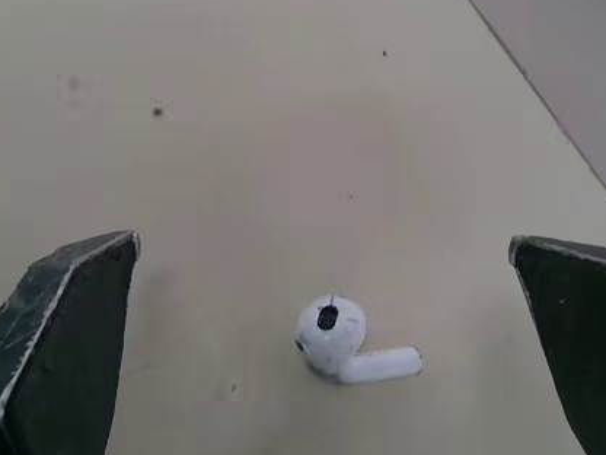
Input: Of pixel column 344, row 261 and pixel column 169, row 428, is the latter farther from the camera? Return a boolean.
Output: false
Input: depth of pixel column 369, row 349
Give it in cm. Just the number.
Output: 12.1
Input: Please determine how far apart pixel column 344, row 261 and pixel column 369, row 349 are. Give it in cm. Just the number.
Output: 2.0
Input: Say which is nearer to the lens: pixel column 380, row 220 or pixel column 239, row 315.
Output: pixel column 239, row 315
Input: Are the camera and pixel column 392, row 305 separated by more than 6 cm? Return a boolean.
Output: true
